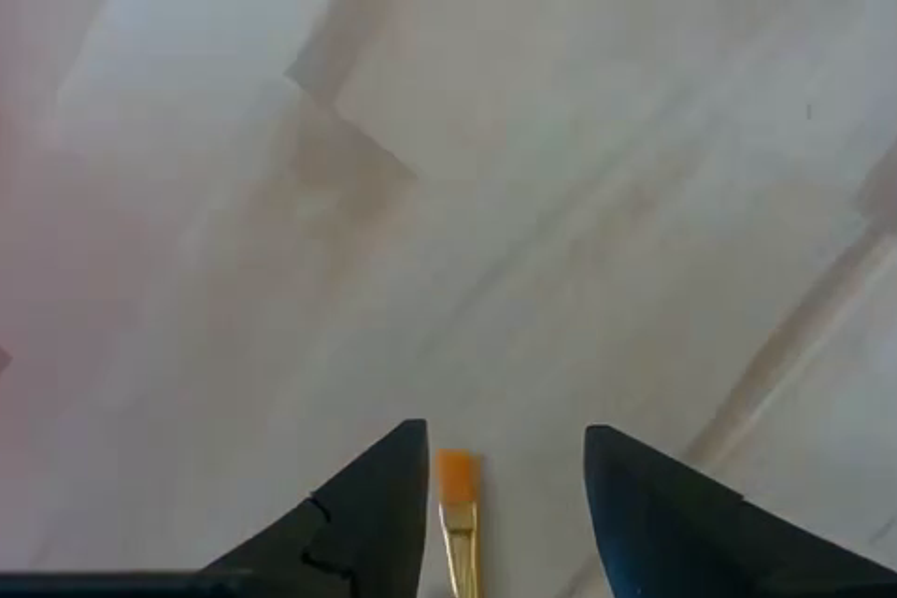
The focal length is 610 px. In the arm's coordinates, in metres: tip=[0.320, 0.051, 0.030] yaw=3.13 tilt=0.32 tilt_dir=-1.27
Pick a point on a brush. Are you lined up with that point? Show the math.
Brush: at (456, 460)
Spot straight below the gripper: (509, 423)
Gap right in the picture ≈ -0.012 m
Gap up in the picture ≈ -0.008 m
Picture right, in the arm's axes = (cos(yaw), sin(yaw)) = (cos(3.13), sin(3.13)) = (-1.000, 0.012)
Picture up, in the arm's axes = (-sin(yaw), cos(yaw)) = (-0.012, -1.000)
Move = gap right * picture right + gap up * picture up = -0.012 * (-1.000, 0.012) + (-0.008) * (-0.012, -1.000) = (0.012, 0.008) m
Goal = tip + move = (0.320, 0.051) + (0.012, 0.008) = (0.332, 0.059) m
Length of the move = sqrt(0.012^2 + 0.008^2) = 0.014 m
Lined up (within 0.02 m)? 0.014 < 0.02, so yes
